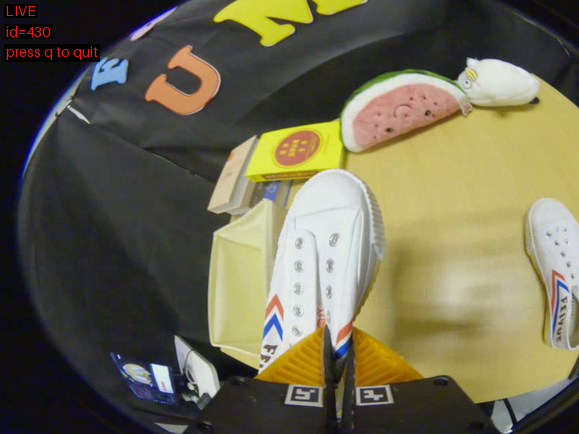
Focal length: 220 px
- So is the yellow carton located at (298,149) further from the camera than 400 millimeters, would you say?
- yes
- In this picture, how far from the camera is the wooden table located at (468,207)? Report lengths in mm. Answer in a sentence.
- It's roughly 257 millimeters from the lens.
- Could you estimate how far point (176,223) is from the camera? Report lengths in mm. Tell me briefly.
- 1022 millimeters or so.
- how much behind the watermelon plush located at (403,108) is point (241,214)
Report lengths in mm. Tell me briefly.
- Roughly 382 millimeters farther from the camera.
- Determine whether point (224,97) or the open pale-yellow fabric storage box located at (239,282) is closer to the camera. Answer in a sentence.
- I'd say the open pale-yellow fabric storage box located at (239,282).
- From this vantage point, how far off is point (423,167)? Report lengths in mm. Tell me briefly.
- 347 millimeters.
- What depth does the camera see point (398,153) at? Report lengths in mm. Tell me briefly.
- Roughly 404 millimeters.
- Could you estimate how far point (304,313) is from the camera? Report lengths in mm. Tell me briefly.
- 130 millimeters.
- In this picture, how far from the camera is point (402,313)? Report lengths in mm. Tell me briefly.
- About 272 millimeters from the camera.
